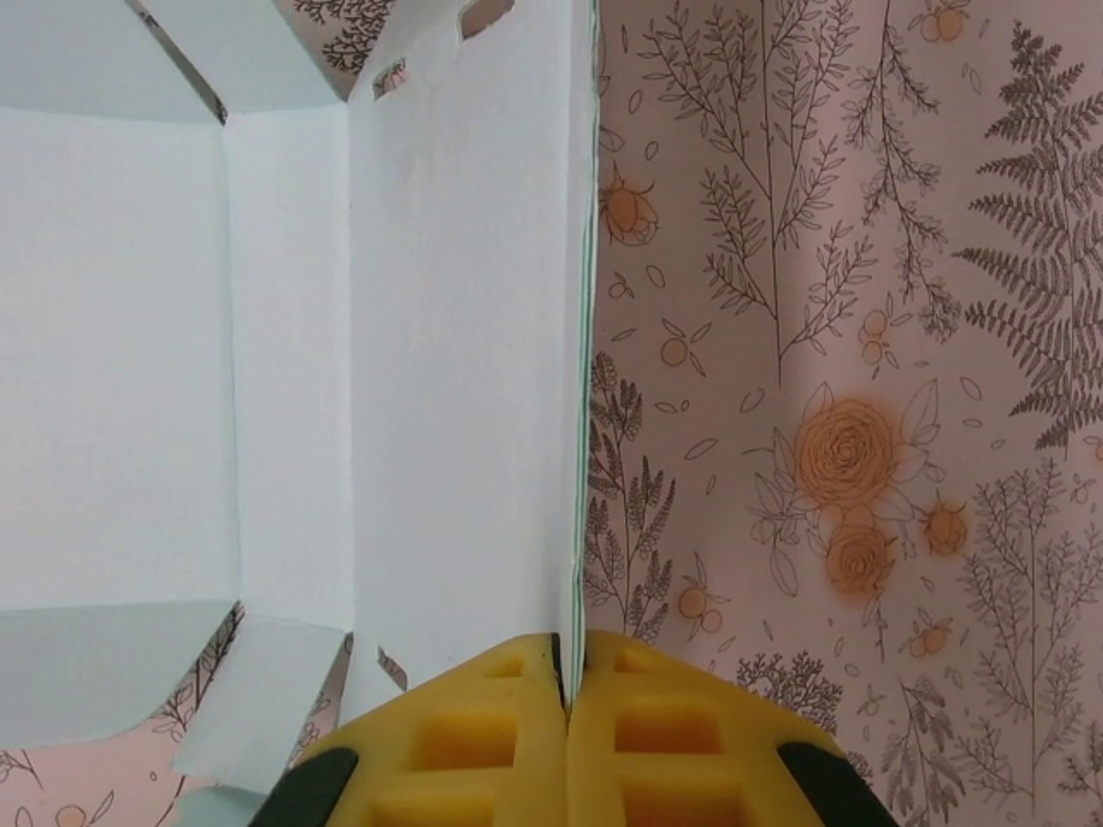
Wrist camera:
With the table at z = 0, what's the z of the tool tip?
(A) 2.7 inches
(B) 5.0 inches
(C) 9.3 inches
B
